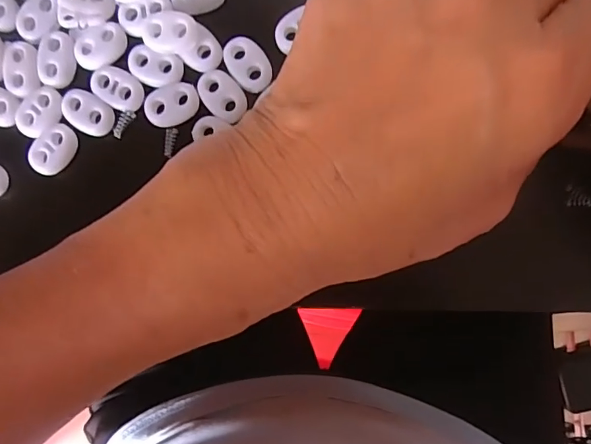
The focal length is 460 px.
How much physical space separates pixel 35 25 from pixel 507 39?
0.600ft

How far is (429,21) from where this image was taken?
117 millimetres

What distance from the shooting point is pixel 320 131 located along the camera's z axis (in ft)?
0.41

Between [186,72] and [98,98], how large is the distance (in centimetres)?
3.7

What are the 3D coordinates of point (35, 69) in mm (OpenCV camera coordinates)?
(-108, -62, 198)

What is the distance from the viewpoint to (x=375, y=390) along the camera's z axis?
318 millimetres

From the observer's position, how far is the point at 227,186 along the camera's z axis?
13.0cm

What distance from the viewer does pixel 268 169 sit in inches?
5.10

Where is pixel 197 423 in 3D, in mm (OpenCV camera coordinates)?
(-63, 130, 289)

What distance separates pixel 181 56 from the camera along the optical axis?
0.19 metres

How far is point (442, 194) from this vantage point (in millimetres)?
121

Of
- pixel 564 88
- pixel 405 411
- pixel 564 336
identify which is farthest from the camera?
pixel 564 336

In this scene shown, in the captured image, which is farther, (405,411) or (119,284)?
(405,411)

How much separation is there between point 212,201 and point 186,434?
0.707 ft

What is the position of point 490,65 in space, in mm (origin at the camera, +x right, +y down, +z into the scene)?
(46, -36, 111)

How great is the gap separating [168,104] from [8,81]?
69mm

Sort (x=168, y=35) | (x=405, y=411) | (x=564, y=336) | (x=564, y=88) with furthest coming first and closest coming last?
(x=564, y=336) → (x=405, y=411) → (x=168, y=35) → (x=564, y=88)

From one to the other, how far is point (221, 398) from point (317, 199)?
23.3 centimetres

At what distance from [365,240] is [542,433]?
36.1 cm

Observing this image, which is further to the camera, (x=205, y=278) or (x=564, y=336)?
(x=564, y=336)

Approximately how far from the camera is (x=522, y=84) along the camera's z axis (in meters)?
0.11

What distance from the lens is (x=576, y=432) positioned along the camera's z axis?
58.4cm

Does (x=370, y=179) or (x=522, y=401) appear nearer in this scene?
(x=370, y=179)
